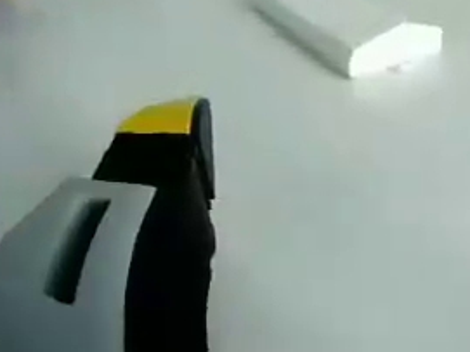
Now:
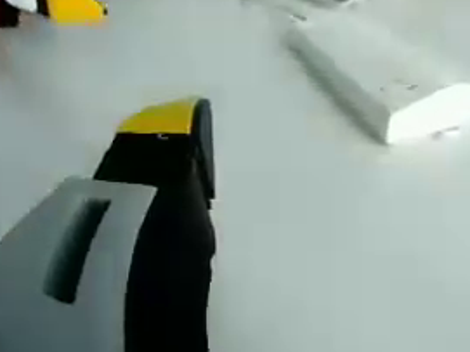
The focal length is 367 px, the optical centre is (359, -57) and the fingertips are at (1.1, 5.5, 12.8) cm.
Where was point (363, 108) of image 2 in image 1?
[325, 49]
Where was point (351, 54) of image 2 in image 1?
[309, 8]
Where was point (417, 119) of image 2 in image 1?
[376, 54]
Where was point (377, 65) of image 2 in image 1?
[335, 13]
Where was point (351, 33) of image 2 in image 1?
out of view
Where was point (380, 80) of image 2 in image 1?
[339, 24]
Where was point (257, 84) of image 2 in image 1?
[229, 40]
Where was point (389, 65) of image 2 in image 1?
[346, 13]
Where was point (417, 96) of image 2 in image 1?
[375, 32]
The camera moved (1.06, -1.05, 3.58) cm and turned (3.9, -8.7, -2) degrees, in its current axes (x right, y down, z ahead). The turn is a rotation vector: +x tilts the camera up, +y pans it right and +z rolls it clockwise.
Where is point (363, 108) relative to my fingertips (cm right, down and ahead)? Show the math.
In image 1: (325, 49)
Lens distortion: too large to triangulate
Estimated depth ≈ 22.7 cm
Right of the camera ≈ 0.3 cm
Down from the camera ≈ 11.0 cm
From the fingertips = (right, down, depth) - fingertips = (0.3, 11.0, 22.7) - (1.1, 5.5, 12.8) = (-0.8, 5.5, 9.9) cm
Between the fingers? no
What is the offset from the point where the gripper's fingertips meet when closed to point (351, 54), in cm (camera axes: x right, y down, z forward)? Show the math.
In image 1: (309, 8)
Lens distortion: too large to triangulate
Estimated depth ≈ 29.7 cm
Right of the camera ≈ -0.7 cm
Down from the camera ≈ 9.3 cm
From the fingertips = (right, down, depth) - fingertips = (-0.7, 9.3, 29.7) - (1.1, 5.5, 12.8) = (-1.8, 3.8, 16.9) cm
Between the fingers? no
